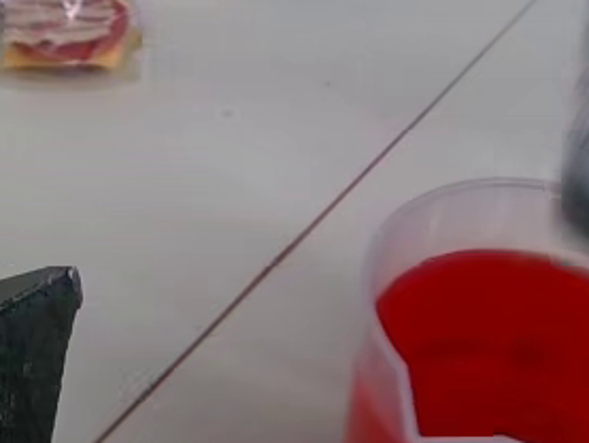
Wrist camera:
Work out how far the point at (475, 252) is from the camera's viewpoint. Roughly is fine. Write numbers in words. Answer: Nine inches
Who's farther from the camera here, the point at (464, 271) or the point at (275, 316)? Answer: The point at (275, 316)
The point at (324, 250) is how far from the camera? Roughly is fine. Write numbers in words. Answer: Fourteen inches
